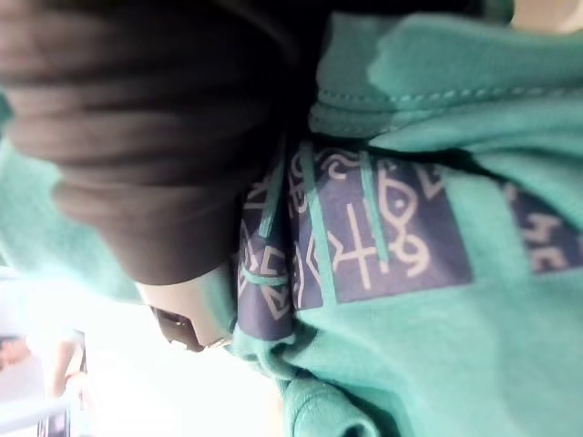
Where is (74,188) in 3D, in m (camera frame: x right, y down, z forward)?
(-0.050, -0.010, 0.065)

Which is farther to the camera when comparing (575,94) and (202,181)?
(202,181)

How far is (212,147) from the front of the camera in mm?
60

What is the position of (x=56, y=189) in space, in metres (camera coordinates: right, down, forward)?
(-0.055, -0.010, 0.067)

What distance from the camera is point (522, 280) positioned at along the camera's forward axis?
0.135ft

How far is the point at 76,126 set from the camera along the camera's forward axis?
2.05 inches

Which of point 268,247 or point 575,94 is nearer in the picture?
point 575,94

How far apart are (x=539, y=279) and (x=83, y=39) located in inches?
3.08

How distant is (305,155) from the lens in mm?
61

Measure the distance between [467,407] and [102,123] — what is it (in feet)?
0.274

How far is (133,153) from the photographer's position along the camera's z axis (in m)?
0.055

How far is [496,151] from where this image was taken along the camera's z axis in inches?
1.83

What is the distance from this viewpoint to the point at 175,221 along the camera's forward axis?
0.067 metres

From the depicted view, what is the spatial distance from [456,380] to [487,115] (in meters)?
0.045

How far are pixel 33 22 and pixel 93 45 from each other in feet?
0.034

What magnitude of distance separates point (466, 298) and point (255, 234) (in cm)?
4.4

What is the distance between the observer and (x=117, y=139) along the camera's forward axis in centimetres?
5.3

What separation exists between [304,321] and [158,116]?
53mm

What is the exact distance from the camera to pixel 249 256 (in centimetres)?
6.8

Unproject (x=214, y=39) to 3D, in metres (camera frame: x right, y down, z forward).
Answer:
(-0.012, -0.034, 0.049)
